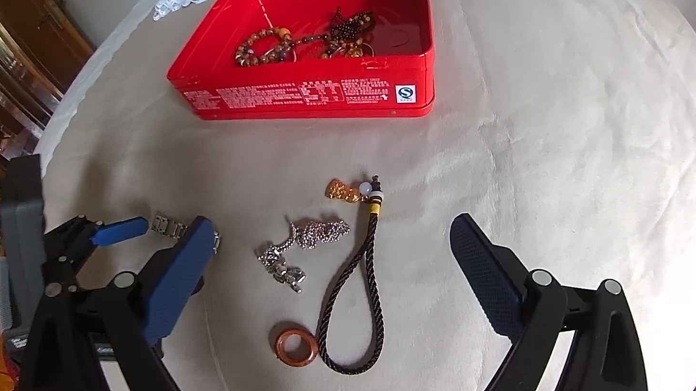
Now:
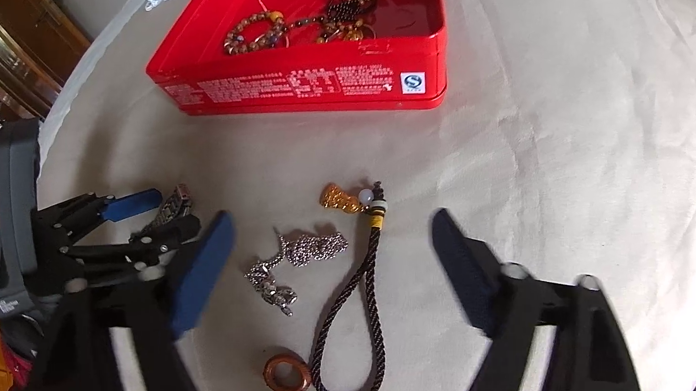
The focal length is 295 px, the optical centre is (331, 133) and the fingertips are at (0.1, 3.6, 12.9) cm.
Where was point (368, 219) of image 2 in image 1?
[367, 207]
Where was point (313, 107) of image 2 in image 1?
[319, 113]
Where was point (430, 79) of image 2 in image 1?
[420, 91]
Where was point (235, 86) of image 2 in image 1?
[251, 94]
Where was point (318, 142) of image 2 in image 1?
[324, 143]
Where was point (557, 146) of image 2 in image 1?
[530, 147]
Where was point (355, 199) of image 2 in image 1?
[356, 190]
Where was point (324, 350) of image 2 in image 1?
[329, 322]
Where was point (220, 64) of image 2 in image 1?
[233, 74]
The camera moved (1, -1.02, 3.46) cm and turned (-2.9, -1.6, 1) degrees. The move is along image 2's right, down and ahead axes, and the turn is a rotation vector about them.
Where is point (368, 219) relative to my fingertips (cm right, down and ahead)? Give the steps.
Same point in image 1: (367, 207)
Lens distortion: small
Without the rotation = (367, 207) rotated by (2.9, 1.6, -1) degrees = (376, 191)
Parallax in y = 191 - 219 = -28 px
Pixels from centre = 191 - 133 = 58 px
Depth = (focal length × move down - pixels from centre × move ahead) / parallax = (295 × (-1.02) - 58 × 3.46) / (-28) = (-300.9 - 200.68) / (-28) = -501.58 / (-28) = 17.9 cm
Right of the camera ≈ 2.3 cm
Down from the camera ≈ 5.5 cm
Offset = (right, down, depth) - fingertips = (2.3, 5.5, 17.9) - (0.1, 3.6, 12.9) = (2.2, 1.9, 5.0) cm
Between the fingers? no
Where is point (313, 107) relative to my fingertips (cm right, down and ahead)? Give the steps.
Same point in image 1: (319, 113)
Lens distortion: small
Without the rotation = (319, 113) rotated by (2.9, 1.6, -1) degrees = (327, 98)
Parallax in x = 327 - 313 = 14 px
Pixels from centre = 327 - 331 = -4 px
Depth = (focal length × move right - pixels from centre × move ahead) / parallax = (295 × 1 - (-4) × 3.46) / 14 = (295 - (-13.84)) / 14 = 308.84 / 14 = 22.1 cm
Right of the camera = (x - centre x) × depth / focal length = (313 - 331) × 22.1 / 295 = -1.3 cm
Down from the camera = (y - centre y) × depth / focal length = (107 - 133) × 22.1 / 295 = -1.9 cm
Offset = (right, down, depth) - fingertips = (-1.3, -1.9, 22.1) - (0.1, 3.6, 12.9) = (-1.4, -5.5, 9.2) cm
Between the fingers? no
